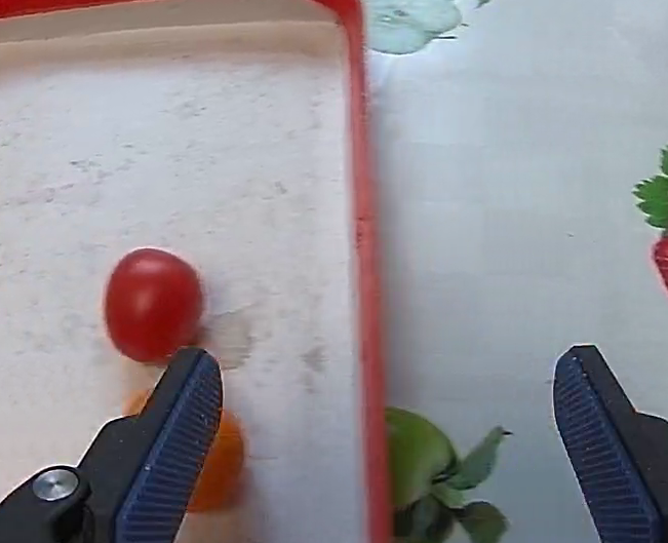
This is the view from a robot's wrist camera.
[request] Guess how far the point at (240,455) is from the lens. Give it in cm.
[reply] approx. 16.6 cm
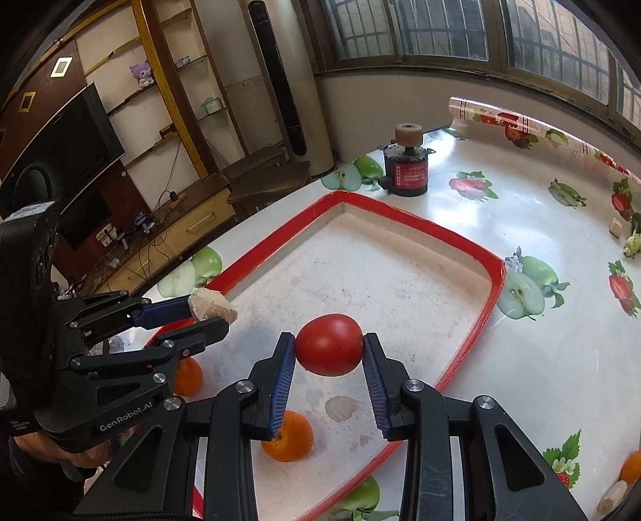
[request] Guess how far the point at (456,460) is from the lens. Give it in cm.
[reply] approx. 10.8 cm
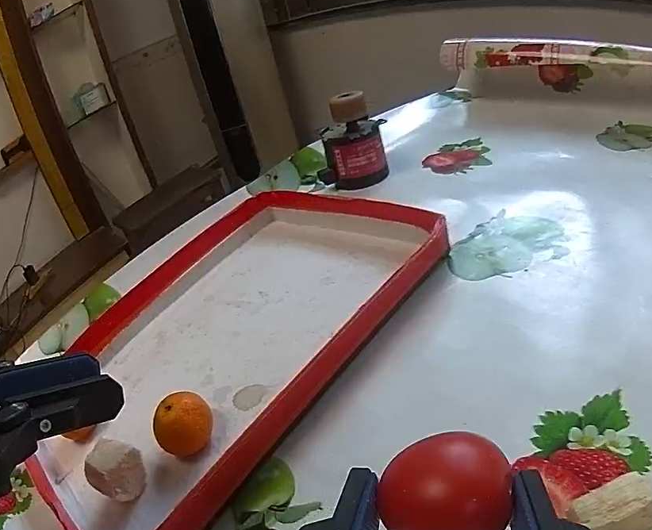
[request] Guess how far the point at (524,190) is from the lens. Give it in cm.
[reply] approx. 39.1 cm
